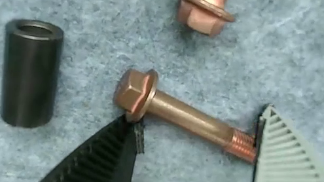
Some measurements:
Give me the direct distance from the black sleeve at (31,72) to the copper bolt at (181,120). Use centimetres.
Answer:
5.5 centimetres.
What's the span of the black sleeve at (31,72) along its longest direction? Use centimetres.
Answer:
3.7 centimetres.
